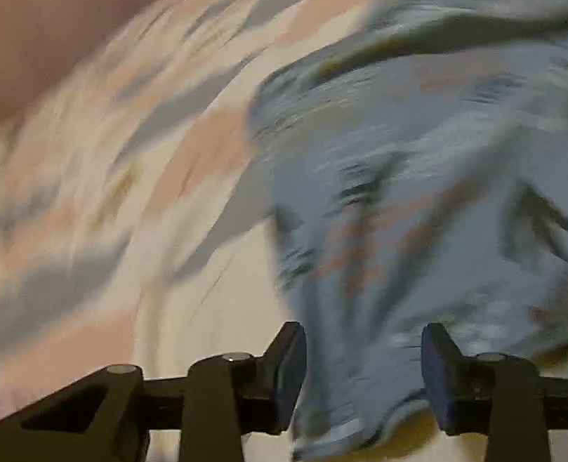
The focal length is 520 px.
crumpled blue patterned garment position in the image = (489,153)
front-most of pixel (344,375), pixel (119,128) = pixel (344,375)
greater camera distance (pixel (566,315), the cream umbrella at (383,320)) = no cream umbrella in this image
